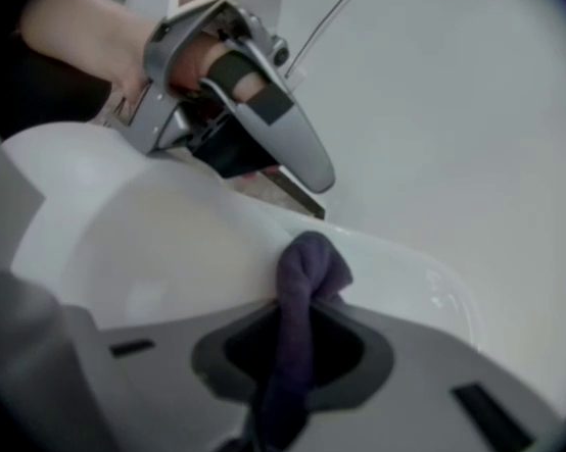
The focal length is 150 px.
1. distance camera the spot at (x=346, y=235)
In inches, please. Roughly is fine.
7
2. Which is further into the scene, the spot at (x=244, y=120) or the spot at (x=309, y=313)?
spot at (x=309, y=313)
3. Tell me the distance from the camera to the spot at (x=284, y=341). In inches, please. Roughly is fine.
3
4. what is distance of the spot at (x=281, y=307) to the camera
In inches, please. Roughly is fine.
4
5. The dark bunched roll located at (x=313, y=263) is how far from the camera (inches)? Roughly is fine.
4
